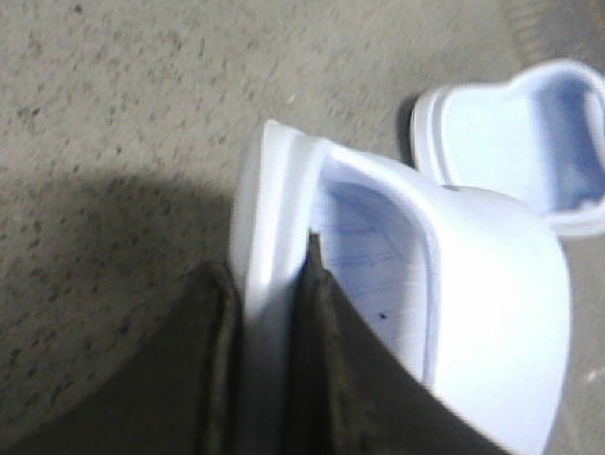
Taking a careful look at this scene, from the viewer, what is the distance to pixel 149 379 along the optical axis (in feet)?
0.268

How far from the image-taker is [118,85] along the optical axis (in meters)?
0.236

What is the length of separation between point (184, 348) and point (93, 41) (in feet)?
0.574

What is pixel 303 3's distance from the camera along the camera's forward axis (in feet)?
1.110

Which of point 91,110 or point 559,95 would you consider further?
point 559,95

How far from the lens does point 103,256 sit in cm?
21.3

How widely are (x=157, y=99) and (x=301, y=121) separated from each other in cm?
7.9

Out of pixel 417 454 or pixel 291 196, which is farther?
pixel 291 196

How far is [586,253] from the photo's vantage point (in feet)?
1.634

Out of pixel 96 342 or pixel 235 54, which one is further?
pixel 235 54

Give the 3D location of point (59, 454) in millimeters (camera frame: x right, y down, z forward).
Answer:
(-22, 20, 63)

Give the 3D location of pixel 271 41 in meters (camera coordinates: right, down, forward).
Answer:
(-0.014, -0.086, 0.310)

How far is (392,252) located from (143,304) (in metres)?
0.089

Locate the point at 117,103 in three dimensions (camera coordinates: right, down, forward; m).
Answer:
(-0.065, -0.043, 0.234)

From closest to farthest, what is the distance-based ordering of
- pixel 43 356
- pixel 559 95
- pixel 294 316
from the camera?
pixel 294 316
pixel 43 356
pixel 559 95

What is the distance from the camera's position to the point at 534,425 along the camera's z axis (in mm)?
177

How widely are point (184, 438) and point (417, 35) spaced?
1.271ft

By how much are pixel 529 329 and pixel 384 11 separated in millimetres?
270

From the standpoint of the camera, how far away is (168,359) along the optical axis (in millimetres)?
87

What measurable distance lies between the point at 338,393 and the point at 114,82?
183mm

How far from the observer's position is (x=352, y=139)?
333 millimetres

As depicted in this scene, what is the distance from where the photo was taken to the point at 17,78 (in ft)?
0.682

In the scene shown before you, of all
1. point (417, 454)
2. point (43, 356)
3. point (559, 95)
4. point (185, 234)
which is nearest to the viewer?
point (417, 454)
